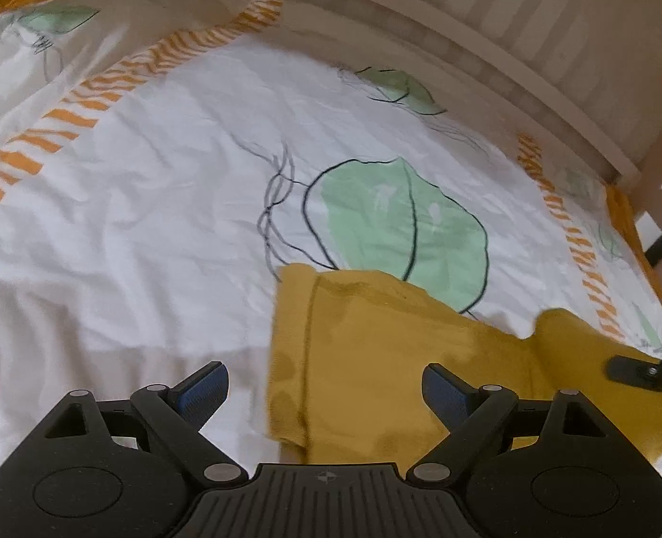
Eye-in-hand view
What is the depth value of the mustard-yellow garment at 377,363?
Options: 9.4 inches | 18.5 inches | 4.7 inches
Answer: 9.4 inches
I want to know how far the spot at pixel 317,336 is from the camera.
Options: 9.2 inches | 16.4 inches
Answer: 9.2 inches
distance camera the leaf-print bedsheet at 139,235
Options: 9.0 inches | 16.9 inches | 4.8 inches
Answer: 9.0 inches
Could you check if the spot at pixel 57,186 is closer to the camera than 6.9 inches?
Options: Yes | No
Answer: No
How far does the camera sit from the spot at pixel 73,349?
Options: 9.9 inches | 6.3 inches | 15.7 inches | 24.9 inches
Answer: 6.3 inches
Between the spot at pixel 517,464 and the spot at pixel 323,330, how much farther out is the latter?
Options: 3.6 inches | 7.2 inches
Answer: 7.2 inches
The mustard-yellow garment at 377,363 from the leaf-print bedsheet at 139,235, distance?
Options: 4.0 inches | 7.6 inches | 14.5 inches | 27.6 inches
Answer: 7.6 inches
